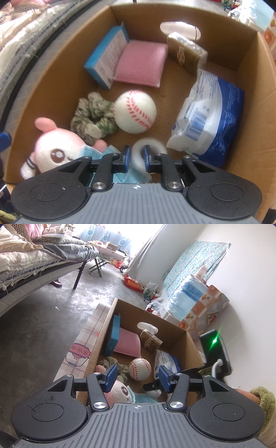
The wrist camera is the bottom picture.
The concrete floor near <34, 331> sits 645 millimetres from the camera.
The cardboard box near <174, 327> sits 437 millimetres from the camera.
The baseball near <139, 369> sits 291 millimetres from the camera.
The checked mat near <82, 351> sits 312 millimetres from the camera.
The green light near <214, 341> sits 201 millimetres from the camera.
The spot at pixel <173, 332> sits 448 millimetres from the camera.
